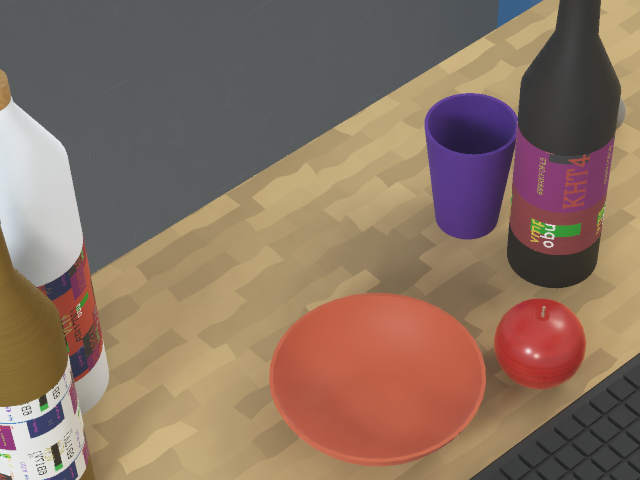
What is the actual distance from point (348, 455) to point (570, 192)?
274 millimetres

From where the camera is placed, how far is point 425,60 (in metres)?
2.87

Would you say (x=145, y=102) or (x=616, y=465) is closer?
(x=616, y=465)

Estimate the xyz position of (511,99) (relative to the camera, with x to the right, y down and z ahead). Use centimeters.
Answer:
(17.8, -13.0, 150.1)

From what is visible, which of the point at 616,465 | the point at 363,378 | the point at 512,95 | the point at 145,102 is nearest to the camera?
the point at 616,465

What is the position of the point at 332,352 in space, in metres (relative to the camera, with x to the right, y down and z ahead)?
(0.010, 0.089, 1.278)

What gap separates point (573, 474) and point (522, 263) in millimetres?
210

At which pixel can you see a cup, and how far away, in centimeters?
(469, 176), 131.2 centimeters

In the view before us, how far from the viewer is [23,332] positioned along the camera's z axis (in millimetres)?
1046

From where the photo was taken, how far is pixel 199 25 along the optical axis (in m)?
2.95

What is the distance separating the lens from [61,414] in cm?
110.9

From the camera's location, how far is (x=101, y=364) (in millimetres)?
1254

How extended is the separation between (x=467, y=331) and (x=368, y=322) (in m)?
0.08

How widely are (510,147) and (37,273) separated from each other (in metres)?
0.40

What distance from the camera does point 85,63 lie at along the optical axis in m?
2.89

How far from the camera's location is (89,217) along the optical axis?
2617 mm

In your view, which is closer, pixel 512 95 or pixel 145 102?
pixel 512 95

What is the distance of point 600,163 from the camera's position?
1.25 meters
